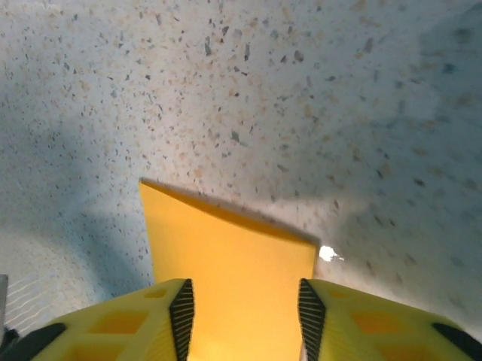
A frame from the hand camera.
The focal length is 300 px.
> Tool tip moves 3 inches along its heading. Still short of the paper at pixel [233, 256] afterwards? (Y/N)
N
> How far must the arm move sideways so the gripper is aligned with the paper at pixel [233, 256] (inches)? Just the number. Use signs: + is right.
-0.2
